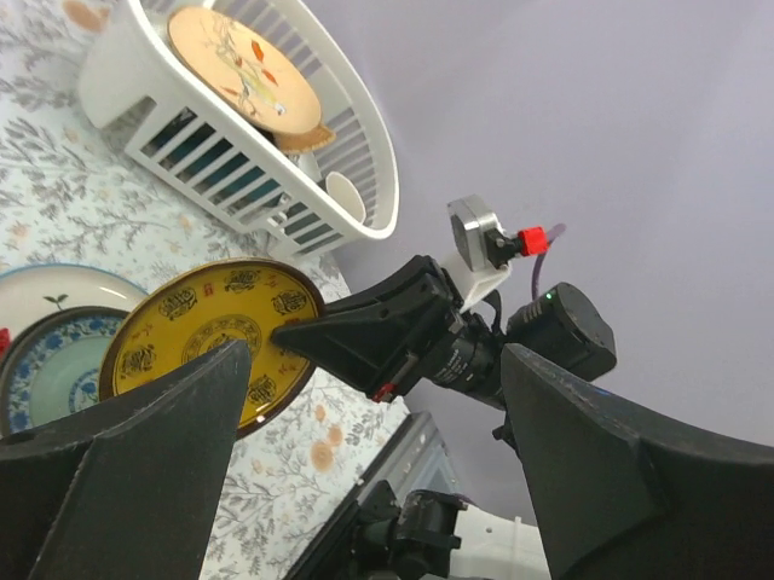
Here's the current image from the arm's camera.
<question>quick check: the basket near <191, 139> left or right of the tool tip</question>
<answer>left</answer>
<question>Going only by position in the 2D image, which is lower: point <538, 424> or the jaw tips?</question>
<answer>point <538, 424></answer>
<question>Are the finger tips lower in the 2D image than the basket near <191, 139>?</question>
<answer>yes</answer>
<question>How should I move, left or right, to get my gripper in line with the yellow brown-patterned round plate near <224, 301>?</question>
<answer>left</answer>
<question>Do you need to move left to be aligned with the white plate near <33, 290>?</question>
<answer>yes</answer>
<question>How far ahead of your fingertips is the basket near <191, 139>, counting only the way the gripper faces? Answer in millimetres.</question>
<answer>354 mm</answer>
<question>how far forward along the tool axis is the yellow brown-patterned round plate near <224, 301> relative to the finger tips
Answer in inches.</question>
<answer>4.0 in</answer>
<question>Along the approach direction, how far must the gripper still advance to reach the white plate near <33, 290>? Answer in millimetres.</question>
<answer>166 mm</answer>
